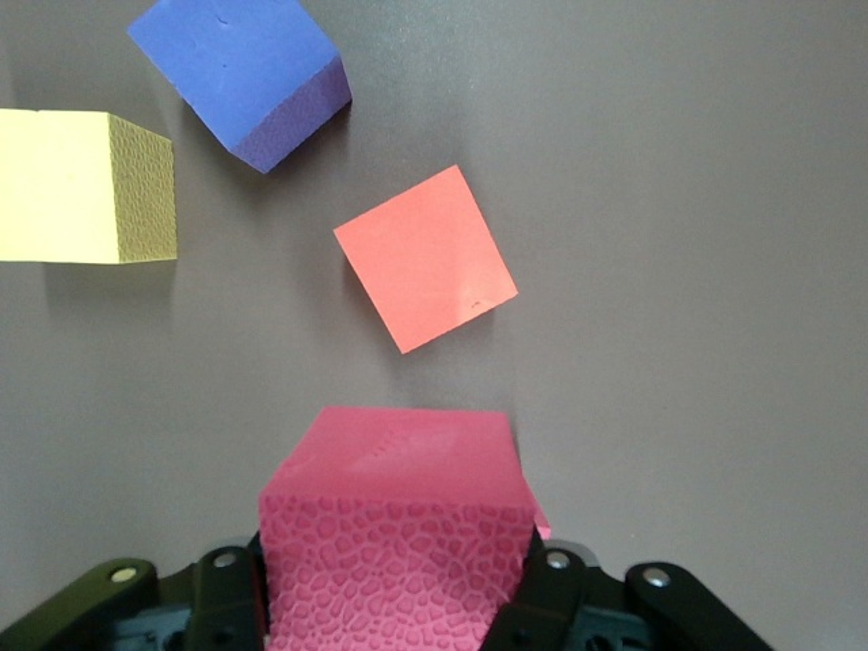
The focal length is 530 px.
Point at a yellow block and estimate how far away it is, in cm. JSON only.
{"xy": [86, 176], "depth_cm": 21.2}
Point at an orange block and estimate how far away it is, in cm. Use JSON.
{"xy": [423, 254], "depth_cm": 22.7}
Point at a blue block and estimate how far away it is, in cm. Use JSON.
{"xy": [254, 67], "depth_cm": 21.0}
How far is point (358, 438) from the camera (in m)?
0.144
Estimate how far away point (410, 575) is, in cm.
11.4
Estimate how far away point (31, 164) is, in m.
0.209
